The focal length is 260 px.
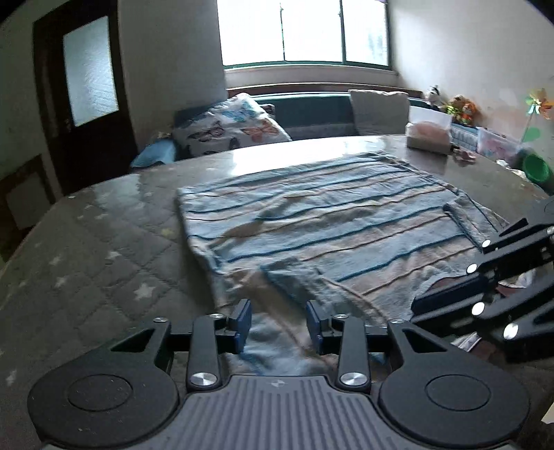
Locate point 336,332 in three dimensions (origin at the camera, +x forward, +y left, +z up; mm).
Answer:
(103, -24, -38)

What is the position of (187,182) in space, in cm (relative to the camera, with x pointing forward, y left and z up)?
(45.7, 17.6, 11.4)

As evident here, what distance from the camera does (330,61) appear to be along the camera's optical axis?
226.5cm

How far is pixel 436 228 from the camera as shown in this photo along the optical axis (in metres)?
0.28

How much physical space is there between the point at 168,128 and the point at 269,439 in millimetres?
2049

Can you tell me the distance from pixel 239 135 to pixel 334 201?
4.187ft

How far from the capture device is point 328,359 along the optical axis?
0.15m

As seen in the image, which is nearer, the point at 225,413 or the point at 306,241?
the point at 225,413

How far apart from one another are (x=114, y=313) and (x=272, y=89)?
7.382ft

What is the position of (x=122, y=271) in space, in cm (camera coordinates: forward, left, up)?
(25.6, 18.2, -3.4)

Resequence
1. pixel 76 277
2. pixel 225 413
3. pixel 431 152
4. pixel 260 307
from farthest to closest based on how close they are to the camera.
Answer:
pixel 431 152
pixel 76 277
pixel 260 307
pixel 225 413

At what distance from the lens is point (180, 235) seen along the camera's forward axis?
1.016 ft

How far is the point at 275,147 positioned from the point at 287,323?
0.49 metres

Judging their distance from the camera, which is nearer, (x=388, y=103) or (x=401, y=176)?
(x=401, y=176)

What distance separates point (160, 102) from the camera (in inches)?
61.93

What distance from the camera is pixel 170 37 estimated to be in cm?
130.3

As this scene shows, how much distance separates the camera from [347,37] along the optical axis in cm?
211.5

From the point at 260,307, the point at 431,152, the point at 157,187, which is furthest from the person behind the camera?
the point at 431,152

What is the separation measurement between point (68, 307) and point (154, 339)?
0.770 ft

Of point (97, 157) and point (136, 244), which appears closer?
point (136, 244)

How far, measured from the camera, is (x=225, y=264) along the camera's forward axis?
0.789 ft

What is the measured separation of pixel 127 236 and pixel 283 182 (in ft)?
0.83

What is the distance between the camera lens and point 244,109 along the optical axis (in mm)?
1503
